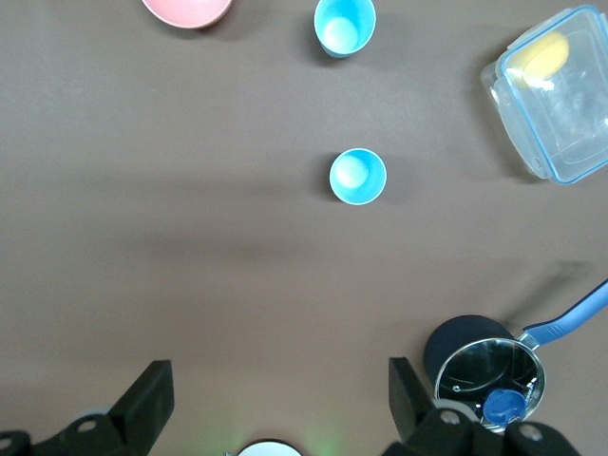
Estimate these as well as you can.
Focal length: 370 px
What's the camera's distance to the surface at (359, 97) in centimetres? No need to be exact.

55cm

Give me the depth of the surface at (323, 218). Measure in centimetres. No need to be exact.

60cm

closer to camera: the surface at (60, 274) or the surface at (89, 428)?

The surface at (89, 428)

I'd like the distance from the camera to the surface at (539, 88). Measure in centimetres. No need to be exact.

49cm

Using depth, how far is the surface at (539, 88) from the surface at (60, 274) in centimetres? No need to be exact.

80cm

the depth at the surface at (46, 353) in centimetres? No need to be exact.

66cm

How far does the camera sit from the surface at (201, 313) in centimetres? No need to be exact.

64cm

